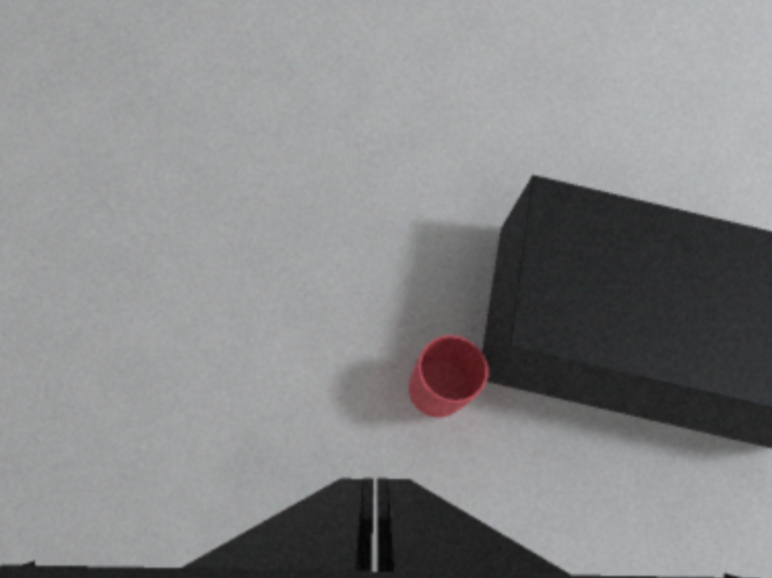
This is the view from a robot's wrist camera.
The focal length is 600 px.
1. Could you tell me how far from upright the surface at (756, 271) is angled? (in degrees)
90
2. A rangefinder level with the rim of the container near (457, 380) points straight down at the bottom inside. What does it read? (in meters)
0.032
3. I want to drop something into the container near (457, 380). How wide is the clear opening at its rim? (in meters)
0.030
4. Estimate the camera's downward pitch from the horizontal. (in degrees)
64
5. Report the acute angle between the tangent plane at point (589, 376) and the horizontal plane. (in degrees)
89
